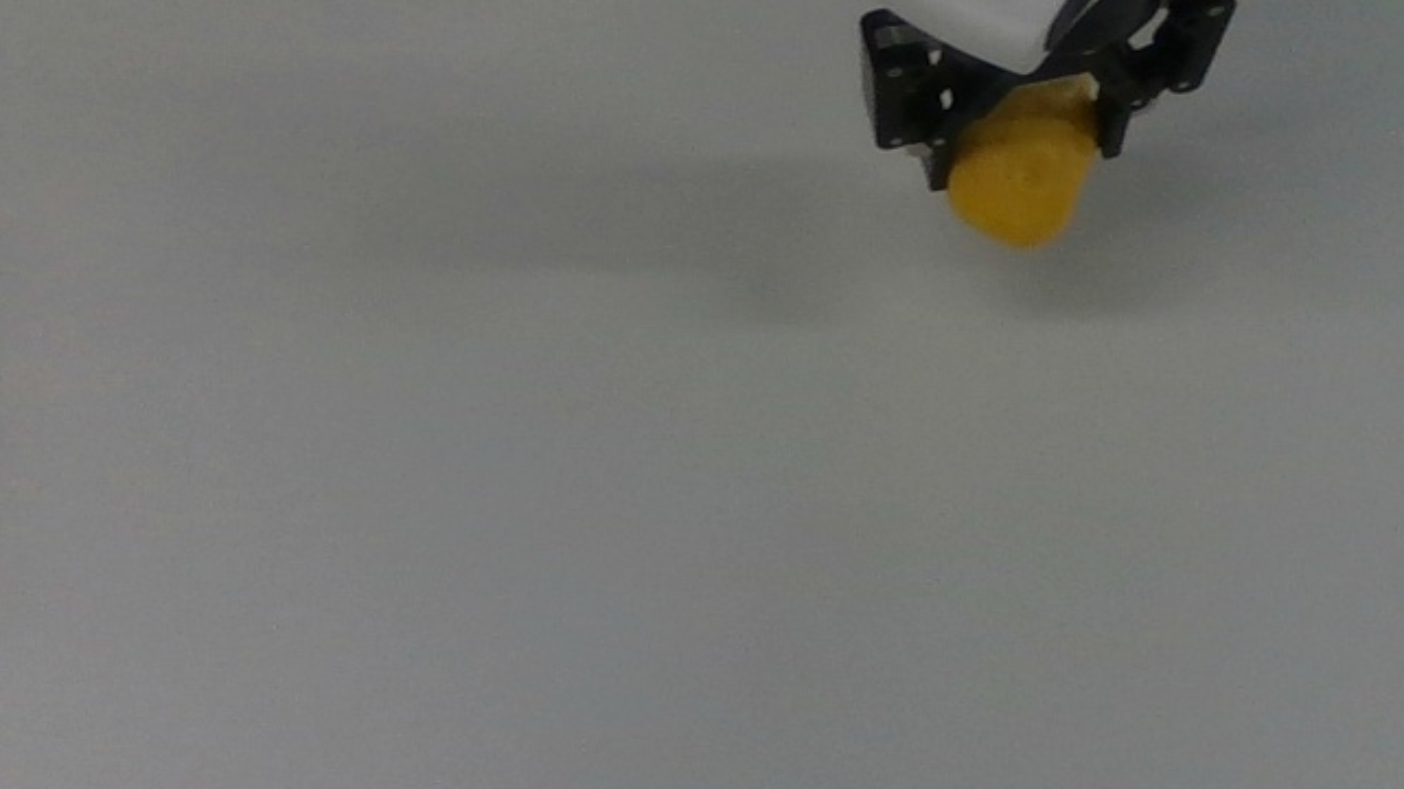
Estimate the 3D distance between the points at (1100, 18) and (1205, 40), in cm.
9.0
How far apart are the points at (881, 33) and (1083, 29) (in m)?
0.08
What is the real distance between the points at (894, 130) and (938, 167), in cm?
4.1
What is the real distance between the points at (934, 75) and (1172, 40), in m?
0.10
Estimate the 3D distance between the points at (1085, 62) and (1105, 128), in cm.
8.1
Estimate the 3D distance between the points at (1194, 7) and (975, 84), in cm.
8.8
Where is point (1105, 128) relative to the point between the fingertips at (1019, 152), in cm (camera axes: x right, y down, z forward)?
3.4, -0.9, -1.1
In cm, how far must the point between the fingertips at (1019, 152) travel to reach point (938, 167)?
4.5
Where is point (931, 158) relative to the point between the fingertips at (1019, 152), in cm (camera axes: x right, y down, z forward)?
-4.0, 0.5, -2.3
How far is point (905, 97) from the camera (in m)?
0.76
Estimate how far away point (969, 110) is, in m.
0.77
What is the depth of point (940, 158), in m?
0.80
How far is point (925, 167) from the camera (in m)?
0.82
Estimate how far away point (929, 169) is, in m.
0.82
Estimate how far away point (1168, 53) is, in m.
0.79
